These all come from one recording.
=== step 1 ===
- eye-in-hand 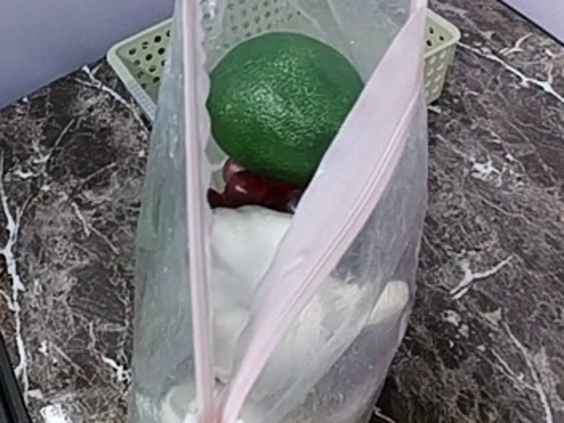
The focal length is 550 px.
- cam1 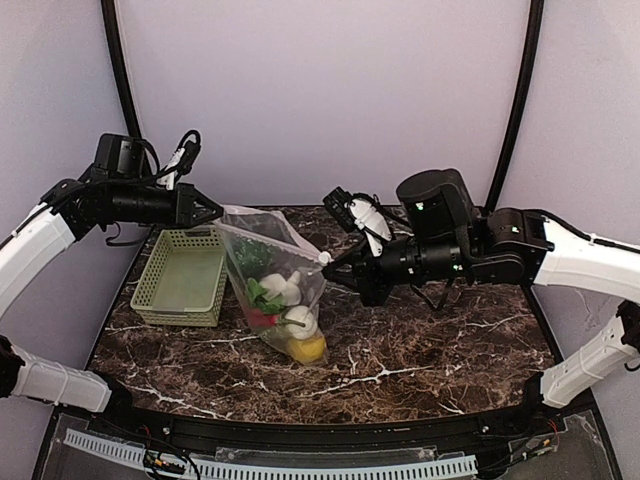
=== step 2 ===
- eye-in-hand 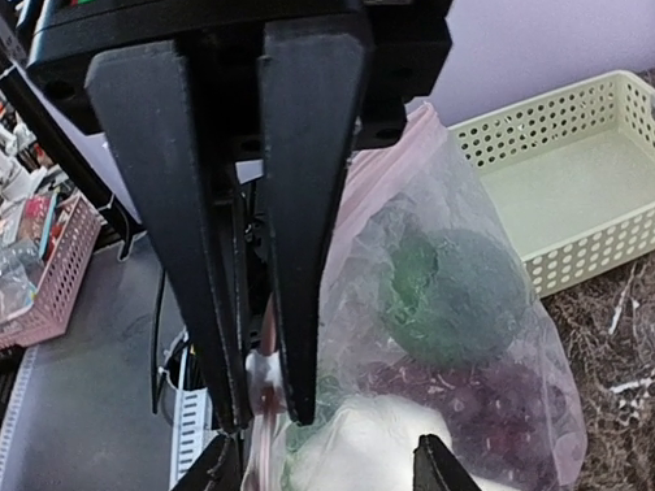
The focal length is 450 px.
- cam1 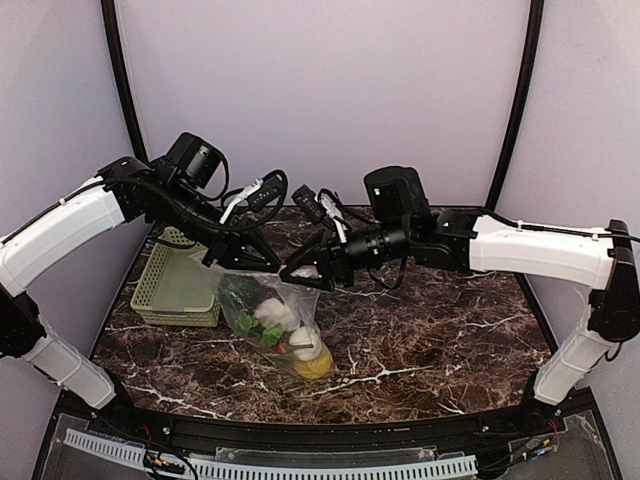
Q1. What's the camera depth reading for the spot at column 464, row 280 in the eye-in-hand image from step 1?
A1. 0.439 meters.

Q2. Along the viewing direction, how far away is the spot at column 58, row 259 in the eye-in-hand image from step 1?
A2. Close to 0.468 meters.

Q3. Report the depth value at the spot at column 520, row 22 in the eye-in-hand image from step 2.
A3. The spot at column 520, row 22 in the eye-in-hand image from step 2 sits about 0.534 meters away.

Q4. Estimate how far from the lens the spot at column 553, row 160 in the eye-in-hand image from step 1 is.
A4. Roughly 0.508 meters from the viewpoint.

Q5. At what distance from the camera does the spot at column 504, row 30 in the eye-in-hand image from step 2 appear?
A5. Depth: 0.543 meters.

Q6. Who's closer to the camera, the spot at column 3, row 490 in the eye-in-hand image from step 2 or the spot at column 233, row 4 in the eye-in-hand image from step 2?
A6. The spot at column 233, row 4 in the eye-in-hand image from step 2 is closer to the camera.

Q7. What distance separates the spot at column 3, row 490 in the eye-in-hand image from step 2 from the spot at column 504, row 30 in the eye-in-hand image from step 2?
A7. They're about 0.971 meters apart.

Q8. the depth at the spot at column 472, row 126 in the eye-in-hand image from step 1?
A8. Its depth is about 0.538 meters.

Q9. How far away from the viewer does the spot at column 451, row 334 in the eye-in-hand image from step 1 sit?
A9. Estimated at 0.411 meters.

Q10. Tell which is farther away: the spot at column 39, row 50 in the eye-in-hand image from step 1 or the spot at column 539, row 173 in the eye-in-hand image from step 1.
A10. The spot at column 39, row 50 in the eye-in-hand image from step 1 is more distant.

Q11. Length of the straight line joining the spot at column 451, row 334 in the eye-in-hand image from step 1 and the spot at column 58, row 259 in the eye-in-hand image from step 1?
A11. Around 0.346 meters.

